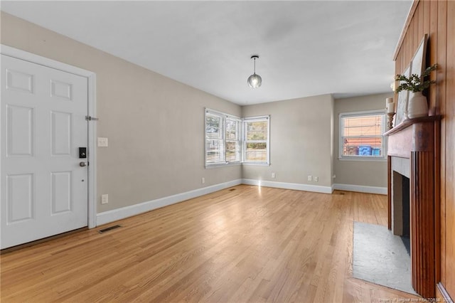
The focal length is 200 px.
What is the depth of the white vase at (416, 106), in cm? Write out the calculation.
Edges: (417, 91), (417, 117)
Real size: about 18.9 cm
Size in the image = 117 - 91 = 26 px
Depth = focal length * real size / size in the image = 200 * 18.9 / 26 = 145.4 cm
